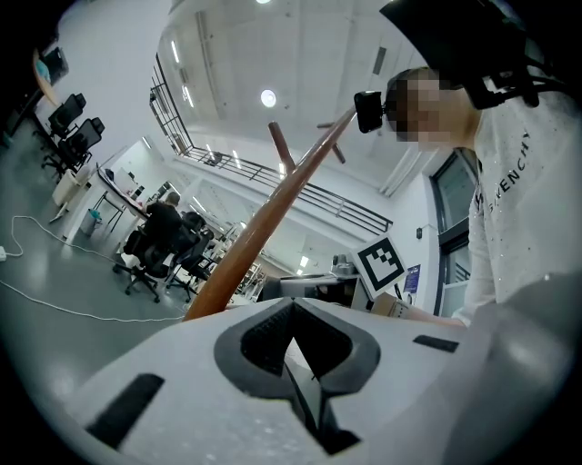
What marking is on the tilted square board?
It has a black-and-white blocky marker pattern.

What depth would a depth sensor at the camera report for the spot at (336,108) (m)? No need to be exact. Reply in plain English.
Estimated at 3.4 m.

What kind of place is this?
An indoor office or workshop

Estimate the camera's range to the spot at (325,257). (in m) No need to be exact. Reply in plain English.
Looks like 4.5 m.

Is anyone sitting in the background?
Yes, a person in dark clothing is sitting at a desk.

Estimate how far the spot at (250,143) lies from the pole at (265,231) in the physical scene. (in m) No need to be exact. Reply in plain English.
Looks like 6.8 m.

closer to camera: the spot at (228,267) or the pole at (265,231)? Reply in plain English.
The spot at (228,267), I think.

